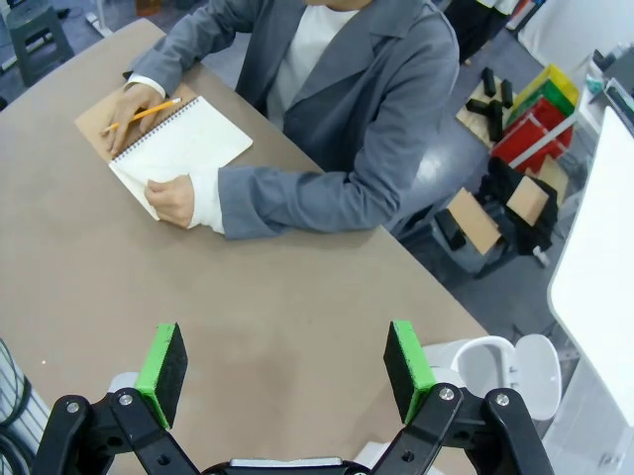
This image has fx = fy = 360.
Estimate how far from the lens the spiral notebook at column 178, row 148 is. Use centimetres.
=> Its depth is about 55.8 cm.
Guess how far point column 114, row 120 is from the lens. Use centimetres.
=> Depth: 51.7 cm.
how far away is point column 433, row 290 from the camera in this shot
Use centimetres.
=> About 59.4 cm from the camera.
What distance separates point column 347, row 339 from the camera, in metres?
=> Somewhere near 0.531 m.
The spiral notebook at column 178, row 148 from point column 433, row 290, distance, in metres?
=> It comes to 0.494 m.
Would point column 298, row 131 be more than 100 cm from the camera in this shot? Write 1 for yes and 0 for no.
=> 0
